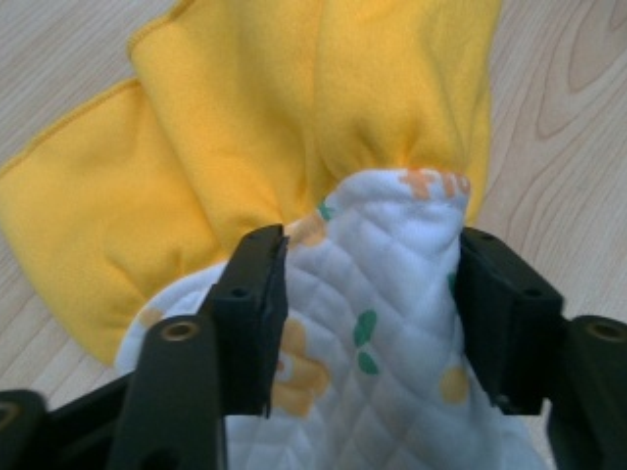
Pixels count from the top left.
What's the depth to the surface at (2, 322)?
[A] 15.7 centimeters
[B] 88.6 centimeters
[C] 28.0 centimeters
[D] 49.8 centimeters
A

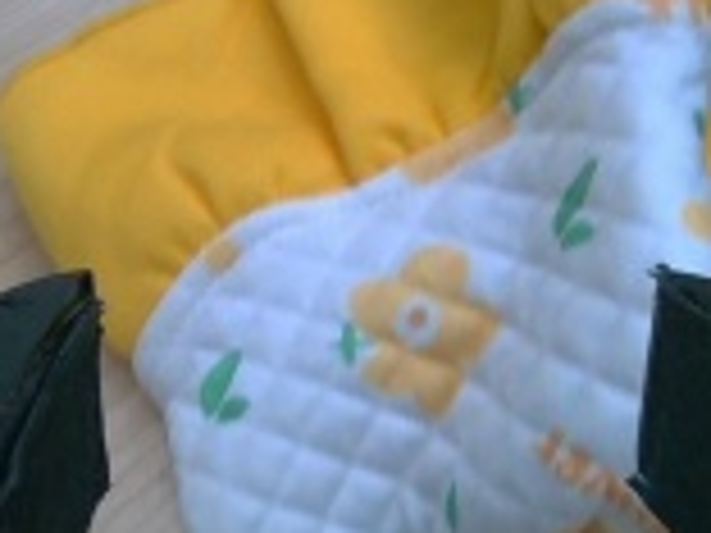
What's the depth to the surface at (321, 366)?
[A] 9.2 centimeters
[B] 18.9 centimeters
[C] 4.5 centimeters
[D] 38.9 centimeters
B

